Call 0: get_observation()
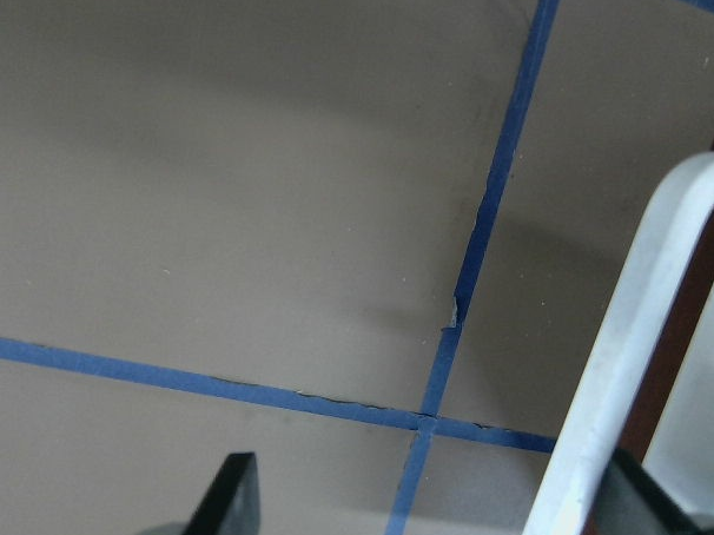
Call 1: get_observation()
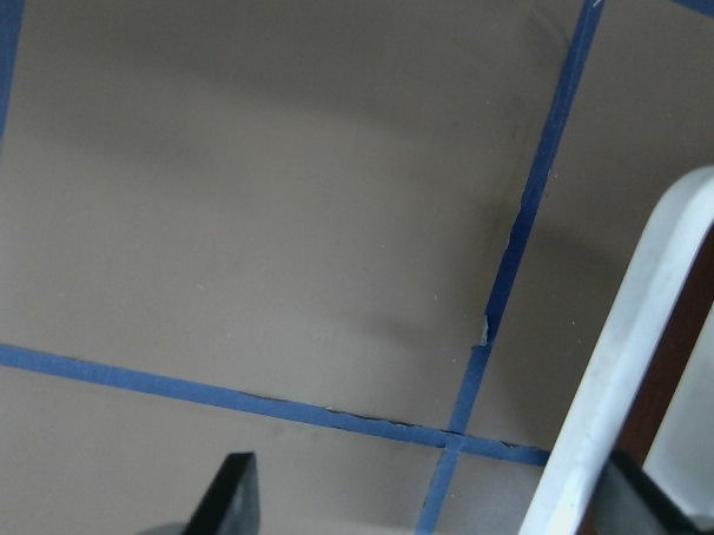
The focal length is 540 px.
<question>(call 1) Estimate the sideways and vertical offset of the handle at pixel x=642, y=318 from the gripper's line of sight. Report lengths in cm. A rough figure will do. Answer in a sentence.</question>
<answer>The in-plane displacement between the gripper axis and the handle at pixel x=642, y=318 amounts to 6 centimeters right and 4 centimeters up.</answer>
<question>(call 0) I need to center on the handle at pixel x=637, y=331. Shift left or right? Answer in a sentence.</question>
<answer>To line up with the handle at pixel x=637, y=331, the gripper must shift right.</answer>
